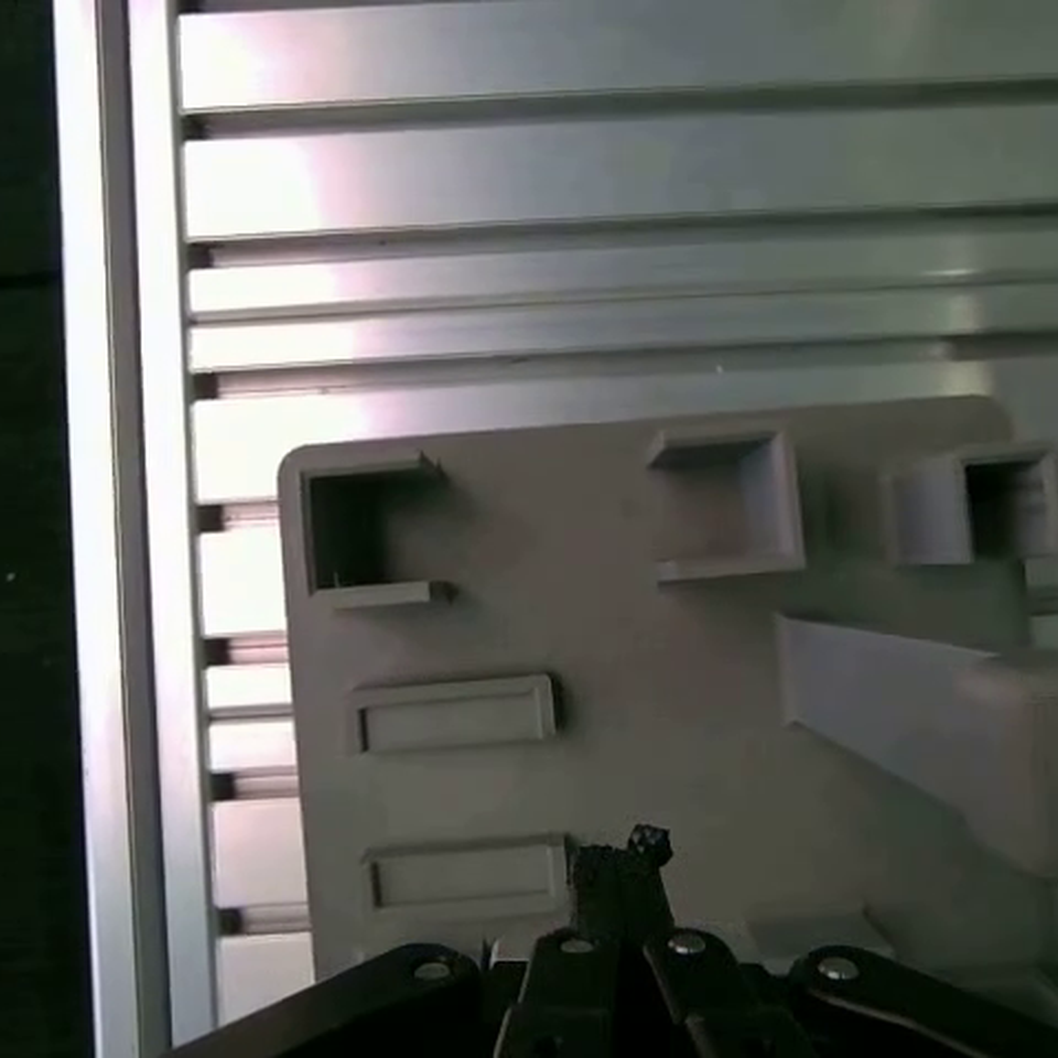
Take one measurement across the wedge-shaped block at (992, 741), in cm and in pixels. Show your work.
True span ≈ 2.7 cm
Edge pixels: (983, 843), (1001, 656)
Apparent span = √((1001 - 983)² + (843 - 656)²) = 188 px
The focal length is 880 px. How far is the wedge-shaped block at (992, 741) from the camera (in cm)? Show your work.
Depth = focal length · true span / apparent span = 880 · 2.7 / 188 = 12.6 cm
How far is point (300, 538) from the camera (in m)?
0.217
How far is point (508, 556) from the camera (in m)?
0.255
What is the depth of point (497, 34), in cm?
26.6
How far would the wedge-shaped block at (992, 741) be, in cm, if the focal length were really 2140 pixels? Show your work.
Depth = focal length · true span / apparent span = 2140 · 2.7 / 188 = 30.7 cm
